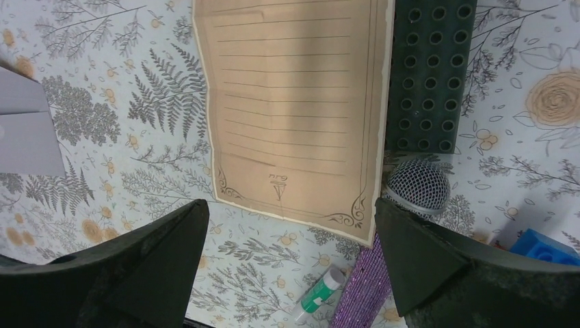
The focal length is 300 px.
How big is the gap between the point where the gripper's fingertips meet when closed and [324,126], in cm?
10.8

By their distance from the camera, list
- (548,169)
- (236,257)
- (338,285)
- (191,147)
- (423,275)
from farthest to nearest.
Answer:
1. (236,257)
2. (191,147)
3. (338,285)
4. (548,169)
5. (423,275)

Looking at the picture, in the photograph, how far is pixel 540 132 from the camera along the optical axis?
0.724ft

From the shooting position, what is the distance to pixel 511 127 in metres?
0.226

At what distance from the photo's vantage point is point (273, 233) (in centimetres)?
33.4

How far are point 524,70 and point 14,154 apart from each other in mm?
599

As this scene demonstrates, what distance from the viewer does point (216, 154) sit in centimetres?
31.9

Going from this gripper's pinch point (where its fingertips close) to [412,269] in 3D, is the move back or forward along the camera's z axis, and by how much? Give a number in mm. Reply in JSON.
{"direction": "back", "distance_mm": 45}

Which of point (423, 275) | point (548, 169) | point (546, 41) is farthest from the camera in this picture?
point (548, 169)

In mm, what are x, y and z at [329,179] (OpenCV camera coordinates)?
(31, 10, 254)

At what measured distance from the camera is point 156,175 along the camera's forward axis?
1.194ft

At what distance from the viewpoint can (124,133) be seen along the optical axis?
358 mm

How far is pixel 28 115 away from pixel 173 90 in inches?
9.37

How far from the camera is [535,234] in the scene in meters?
0.212

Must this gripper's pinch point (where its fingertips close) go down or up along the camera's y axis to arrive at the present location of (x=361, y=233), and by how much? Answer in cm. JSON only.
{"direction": "down", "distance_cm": 4.0}

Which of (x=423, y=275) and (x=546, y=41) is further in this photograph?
(x=546, y=41)

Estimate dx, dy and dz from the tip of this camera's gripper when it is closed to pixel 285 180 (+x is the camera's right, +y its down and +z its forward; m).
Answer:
(-0.006, -0.006, 0.125)

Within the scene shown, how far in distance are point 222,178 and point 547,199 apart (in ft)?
0.964

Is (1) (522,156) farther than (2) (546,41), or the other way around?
(1) (522,156)

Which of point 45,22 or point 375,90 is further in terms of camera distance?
point 45,22

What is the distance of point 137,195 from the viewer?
38.6 centimetres

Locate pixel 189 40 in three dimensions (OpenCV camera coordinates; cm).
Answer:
(-10.2, -12.5, 29.1)

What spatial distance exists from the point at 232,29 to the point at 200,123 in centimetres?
11.2

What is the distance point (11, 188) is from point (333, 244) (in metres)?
0.533

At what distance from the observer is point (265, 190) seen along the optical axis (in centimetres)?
29.2

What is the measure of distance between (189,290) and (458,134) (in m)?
0.227

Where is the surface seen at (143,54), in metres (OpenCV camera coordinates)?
(-0.159, -0.121, 0.313)
